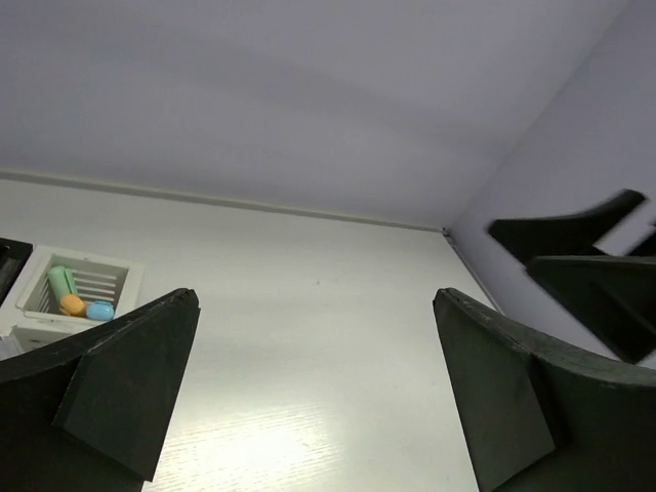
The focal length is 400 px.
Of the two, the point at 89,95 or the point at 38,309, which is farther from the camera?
the point at 89,95

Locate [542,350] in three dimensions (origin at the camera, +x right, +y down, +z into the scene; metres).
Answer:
(0.045, 0.021, 0.084)

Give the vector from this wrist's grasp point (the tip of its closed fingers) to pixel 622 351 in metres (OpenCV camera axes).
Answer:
(0.176, 0.042, 0.082)

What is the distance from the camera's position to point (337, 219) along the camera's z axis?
93.9 cm

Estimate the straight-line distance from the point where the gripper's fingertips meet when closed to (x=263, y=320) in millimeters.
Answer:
498

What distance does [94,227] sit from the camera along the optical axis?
2.044 ft

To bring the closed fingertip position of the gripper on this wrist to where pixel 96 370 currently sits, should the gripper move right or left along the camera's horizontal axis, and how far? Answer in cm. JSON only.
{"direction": "left", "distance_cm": 4.6}

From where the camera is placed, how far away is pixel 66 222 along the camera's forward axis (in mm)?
607

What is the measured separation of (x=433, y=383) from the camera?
2.229 feet

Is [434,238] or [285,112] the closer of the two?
[285,112]

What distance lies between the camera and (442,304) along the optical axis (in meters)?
0.144

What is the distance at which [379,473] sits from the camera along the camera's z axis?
529 millimetres

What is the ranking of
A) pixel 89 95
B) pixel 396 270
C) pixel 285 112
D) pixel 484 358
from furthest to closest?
pixel 396 270, pixel 285 112, pixel 89 95, pixel 484 358

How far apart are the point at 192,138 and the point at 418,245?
0.571m

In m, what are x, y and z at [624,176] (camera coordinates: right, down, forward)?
(0.576, -0.147, 0.778)

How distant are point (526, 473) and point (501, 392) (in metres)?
0.017

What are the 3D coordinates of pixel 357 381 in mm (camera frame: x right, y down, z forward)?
(40, 200, 617)

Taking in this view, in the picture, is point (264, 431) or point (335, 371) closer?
point (264, 431)

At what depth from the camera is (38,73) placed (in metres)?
0.577

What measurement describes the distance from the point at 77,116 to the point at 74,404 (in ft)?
2.318

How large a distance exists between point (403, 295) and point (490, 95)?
476 mm

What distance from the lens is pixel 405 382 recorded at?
65.6 cm

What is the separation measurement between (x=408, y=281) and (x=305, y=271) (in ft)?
0.797

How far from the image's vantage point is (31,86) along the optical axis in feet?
1.926

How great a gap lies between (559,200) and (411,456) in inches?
25.64

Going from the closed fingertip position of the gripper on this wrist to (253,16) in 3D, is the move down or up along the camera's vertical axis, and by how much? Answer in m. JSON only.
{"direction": "up", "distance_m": 0.378}

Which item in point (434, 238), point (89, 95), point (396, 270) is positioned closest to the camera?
point (89, 95)
